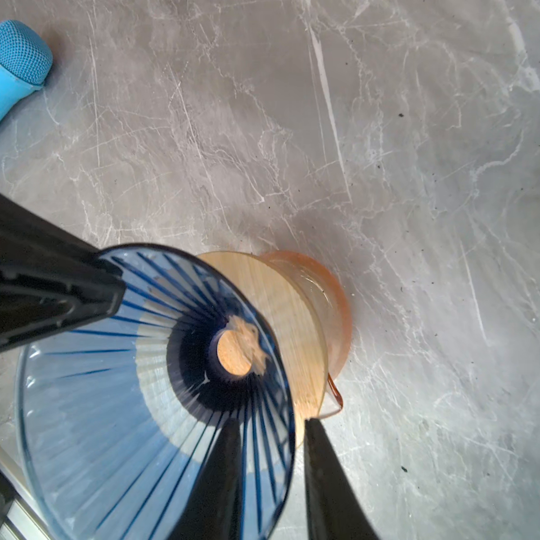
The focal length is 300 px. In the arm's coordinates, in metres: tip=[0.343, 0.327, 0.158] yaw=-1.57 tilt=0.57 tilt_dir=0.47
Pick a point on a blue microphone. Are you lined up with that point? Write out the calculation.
Blue microphone: at (14, 57)
Going straight down, the gripper lands at: (275, 434)
Error right in the picture ≈ -0.271 m
Error up in the picture ≈ 0.226 m
Picture right, in the arm's axes = (cos(yaw), sin(yaw)) = (cos(-1.57), sin(-1.57)) = (0.001, -1.000)
Picture up, in the arm's axes = (-sin(yaw), cos(yaw)) = (1.000, 0.001)
Move = error right * picture right + error up * picture up = -0.271 * (0.001, -1.000) + 0.226 * (1.000, 0.001) = (0.226, 0.271) m
New position = tip + move = (0.343, 0.327) + (0.226, 0.271) = (0.569, 0.598) m
Length of the move = sqrt(0.226^2 + 0.271^2) = 0.353 m
Lined up (within 0.02 m)? 0.353 >= 0.02, so no
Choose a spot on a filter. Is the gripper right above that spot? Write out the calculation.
Filter: at (122, 434)
Going straight down, the gripper lands at: (275, 434)
Error right in the picture ≈ -0.066 m
Error up in the picture ≈ -0.013 m
Picture right, in the arm's axes = (cos(yaw), sin(yaw)) = (cos(-1.57), sin(-1.57)) = (0.001, -1.000)
Picture up, in the arm's axes = (-sin(yaw), cos(yaw)) = (1.000, 0.001)
Move = error right * picture right + error up * picture up = -0.066 * (0.001, -1.000) + (-0.013) * (1.000, 0.001) = (-0.013, 0.066) m
New position = tip + move = (0.343, 0.327) + (-0.013, 0.066) = (0.330, 0.393) m
Length of the move = sqrt((-0.013)^2 + 0.066^2) = 0.067 m
Lined up (within 0.02 m)? 0.067 >= 0.02, so no
